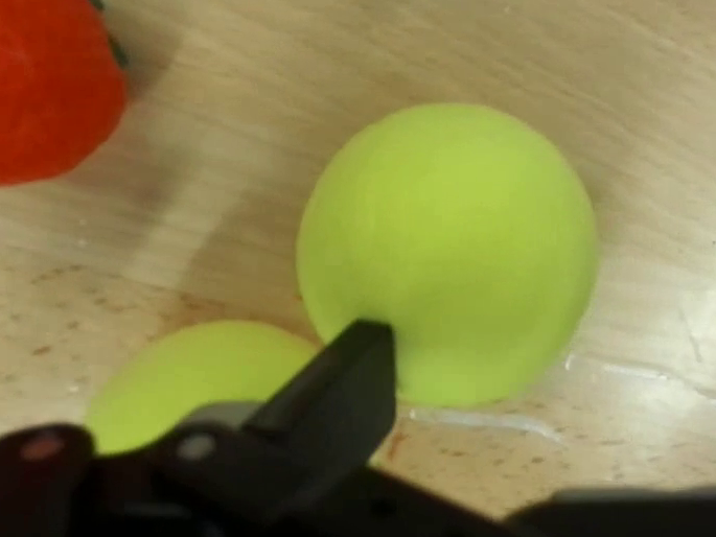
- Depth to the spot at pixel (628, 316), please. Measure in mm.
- Approx. 180 mm
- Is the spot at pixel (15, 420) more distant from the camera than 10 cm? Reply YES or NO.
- YES
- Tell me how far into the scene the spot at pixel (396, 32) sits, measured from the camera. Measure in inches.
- Approx. 6.7 in
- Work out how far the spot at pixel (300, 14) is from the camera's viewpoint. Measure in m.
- Approx. 0.170 m
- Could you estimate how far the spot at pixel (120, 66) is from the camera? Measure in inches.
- Approx. 6.5 in
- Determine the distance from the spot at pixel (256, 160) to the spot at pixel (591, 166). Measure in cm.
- Approx. 7.6 cm
